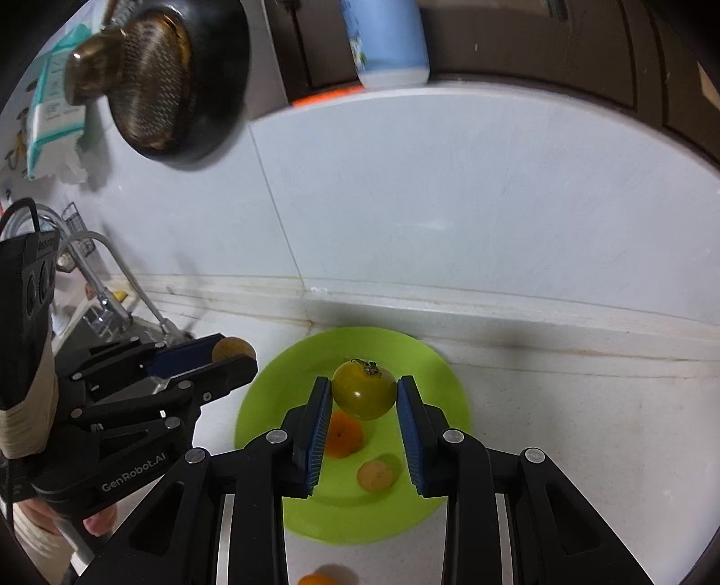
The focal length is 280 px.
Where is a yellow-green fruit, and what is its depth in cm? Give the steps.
Position in the image: (363, 389)
Edges: (335, 372), (391, 406)
Apparent size = √((391 − 335)² + (406 − 372)²) = 66 px
True size ≈ 2.8 cm
Distance from the camera = focal length × true size / apparent size = 280 × 2.8 / 66 = 11.9 cm
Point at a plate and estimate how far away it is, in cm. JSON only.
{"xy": [341, 512], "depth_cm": 18.0}
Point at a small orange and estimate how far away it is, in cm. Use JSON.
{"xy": [343, 441], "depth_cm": 20.6}
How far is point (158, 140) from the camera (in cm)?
17.7
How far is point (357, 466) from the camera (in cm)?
21.4
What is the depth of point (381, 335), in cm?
29.6
